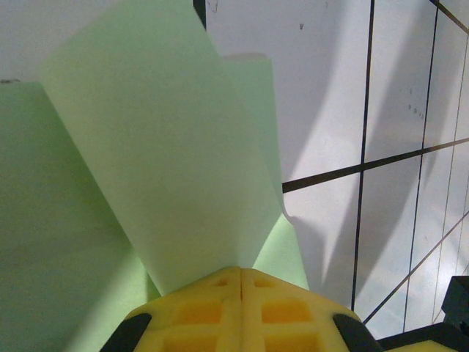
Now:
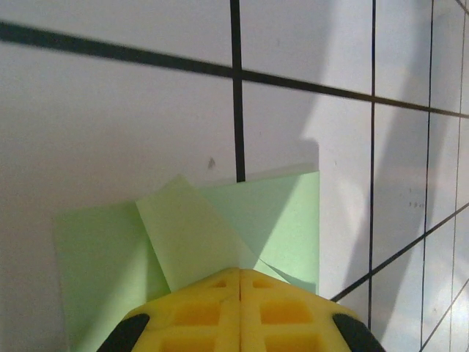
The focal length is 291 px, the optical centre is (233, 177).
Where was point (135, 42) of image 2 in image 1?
out of view
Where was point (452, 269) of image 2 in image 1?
[446, 199]
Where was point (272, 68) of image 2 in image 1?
out of view
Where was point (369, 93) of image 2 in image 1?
out of view
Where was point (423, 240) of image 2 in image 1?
[420, 156]
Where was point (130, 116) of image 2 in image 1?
out of view
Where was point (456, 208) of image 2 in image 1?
[455, 137]
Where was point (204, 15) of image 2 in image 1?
out of view
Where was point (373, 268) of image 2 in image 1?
[364, 161]
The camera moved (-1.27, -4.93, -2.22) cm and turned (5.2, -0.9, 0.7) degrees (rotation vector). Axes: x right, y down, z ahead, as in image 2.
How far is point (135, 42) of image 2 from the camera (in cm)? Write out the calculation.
Match in image 1: out of view, so can't triangulate
Depth ≈ 7.1 cm
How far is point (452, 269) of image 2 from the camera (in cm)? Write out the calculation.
Match in image 1: (446, 199)
Lens distortion: small
Corrected for the turn = (446, 199) rotated by (-5.2, 0.9, -0.7) degrees = (456, 224)
Disparity in y = 224 − 269 = -45 px
Pixels from centre = 224 − 177 = 47 px
Depth = (focal length × move down − pixels from centre × move ahead) ÷ disparity = (291 × (-4.93) − 47 × (-2.22)) ÷ (-45) = (-1434.63 − (-104.34)) ÷ (-45) = -1330.29 ÷ (-45) = 29.6 cm
